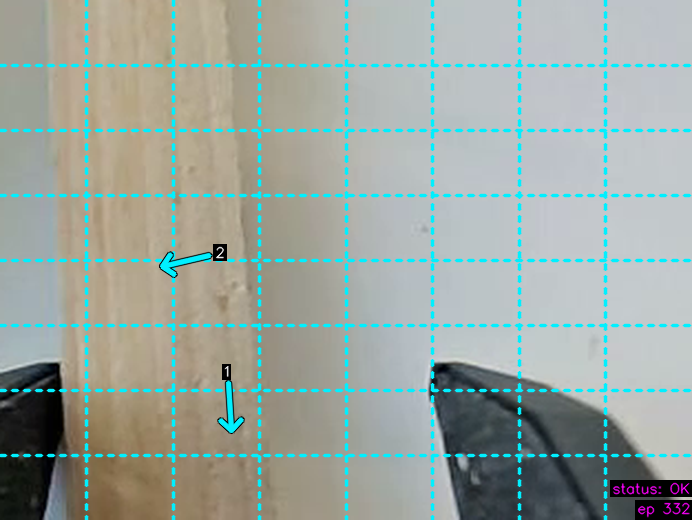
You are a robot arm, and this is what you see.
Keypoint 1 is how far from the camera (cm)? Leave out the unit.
8.8
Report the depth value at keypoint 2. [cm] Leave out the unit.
9.3
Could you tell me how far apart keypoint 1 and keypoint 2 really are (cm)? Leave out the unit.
2.5
